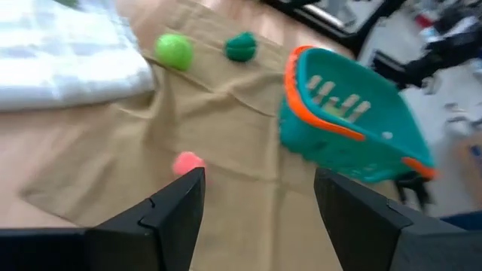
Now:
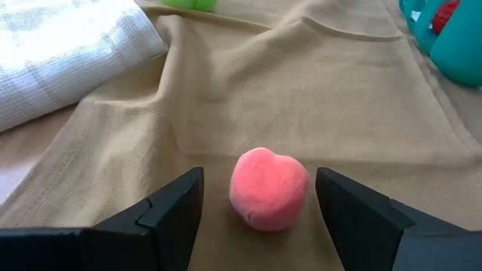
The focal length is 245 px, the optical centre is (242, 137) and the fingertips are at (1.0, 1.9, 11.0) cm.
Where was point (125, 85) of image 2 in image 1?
[132, 102]
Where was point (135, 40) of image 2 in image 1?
[142, 83]
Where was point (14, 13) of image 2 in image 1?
[78, 43]
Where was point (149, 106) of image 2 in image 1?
[145, 119]
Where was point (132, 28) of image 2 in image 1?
[143, 77]
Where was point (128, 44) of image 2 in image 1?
[138, 83]
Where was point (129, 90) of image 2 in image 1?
[133, 105]
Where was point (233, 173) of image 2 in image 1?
[175, 160]
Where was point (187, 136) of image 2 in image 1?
[158, 137]
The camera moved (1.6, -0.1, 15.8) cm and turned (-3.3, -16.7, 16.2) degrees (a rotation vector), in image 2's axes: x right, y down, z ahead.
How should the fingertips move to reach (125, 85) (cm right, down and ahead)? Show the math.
Same point in image 1: (132, 102)
Lens distortion: small
Without the rotation = (132, 102) rotated by (3.3, 16.7, -16.2) degrees = (202, 111)
Parallax in x = 202 - 125 = 77 px
Pixels from centre = 202 - 242 = -40 px
Depth = (focal length × move right - pixels from centre × move ahead) / parallax = (245 × 1.6 - (-40) × 15.8) / 77 = (392 - (-632)) / 77 = 1024 / 77 = 13.3 cm
Right of the camera = (x - centre x) × depth / focal length = (125 - 242) × 13.3 / 245 = -6.4 cm
Down from the camera = (y - centre y) × depth / focal length = (85 - 137) × 13.3 / 245 = -2.8 cm
Offset = (right, down, depth) - fingertips = (-6.4, -2.8, 13.3) - (1.0, 1.9, 11.0) = (-7.4, -4.7, 2.3) cm
Would the fingertips close on that exact spot? no
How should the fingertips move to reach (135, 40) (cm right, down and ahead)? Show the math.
Same point in image 1: (142, 83)
Lens distortion: small
Without the rotation = (142, 83) rotated by (3.3, 16.7, -16.2) degrees = (205, 91)
Parallax in x = 205 - 135 = 70 px
Pixels from centre = 205 - 242 = -37 px
Depth = (focal length × move right - pixels from centre × move ahead) / parallax = (245 × 1.6 - (-37) × 15.8) / 70 = (392 - (-584.6)) / 70 = 976.6 / 70 = 14.0 cm
Right of the camera = (x - centre x) × depth / focal length = (135 - 242) × 14.0 / 245 = -6.1 cm
Down from the camera = (y - centre y) × depth / focal length = (40 - 137) × 14.0 / 245 = -5.5 cm
Offset = (right, down, depth) - fingertips = (-6.1, -5.5, 14.0) - (1.0, 1.9, 11.0) = (-7.1, -7.4, 3.0) cm
Would the fingertips close on that exact spot? no
